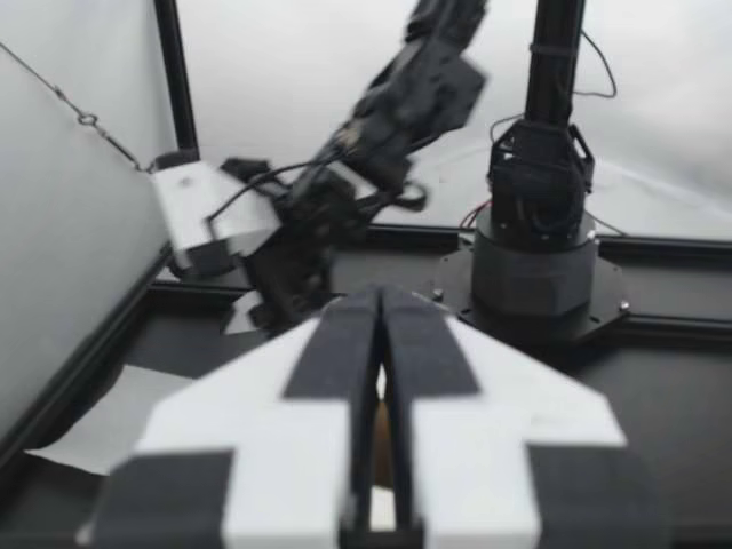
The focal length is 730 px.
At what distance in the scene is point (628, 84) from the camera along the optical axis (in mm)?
775

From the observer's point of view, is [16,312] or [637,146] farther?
[637,146]

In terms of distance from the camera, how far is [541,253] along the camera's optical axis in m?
0.606

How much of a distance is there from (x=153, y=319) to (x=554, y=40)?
0.435 metres

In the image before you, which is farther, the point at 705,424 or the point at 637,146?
the point at 637,146

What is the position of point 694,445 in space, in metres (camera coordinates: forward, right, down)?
(0.531, 0.223, 0.128)

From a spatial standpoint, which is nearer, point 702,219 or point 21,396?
point 21,396

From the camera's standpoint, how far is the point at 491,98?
796 millimetres

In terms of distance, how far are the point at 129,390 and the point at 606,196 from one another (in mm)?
555

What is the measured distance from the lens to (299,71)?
2.611ft

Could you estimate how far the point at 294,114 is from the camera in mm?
823

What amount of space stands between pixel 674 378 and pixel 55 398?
501 mm

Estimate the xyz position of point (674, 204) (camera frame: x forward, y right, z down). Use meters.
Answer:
(0.834, 0.326, -0.076)

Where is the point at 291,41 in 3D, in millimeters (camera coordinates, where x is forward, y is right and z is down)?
(780, -104, -245)

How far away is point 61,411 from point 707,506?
48.4cm

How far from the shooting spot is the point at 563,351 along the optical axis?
2.059 ft

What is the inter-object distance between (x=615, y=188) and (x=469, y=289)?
0.260m

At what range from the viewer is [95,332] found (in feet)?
2.190

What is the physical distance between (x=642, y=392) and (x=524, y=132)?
0.227 meters

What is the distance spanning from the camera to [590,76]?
2.570ft

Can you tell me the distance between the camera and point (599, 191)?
84.0cm
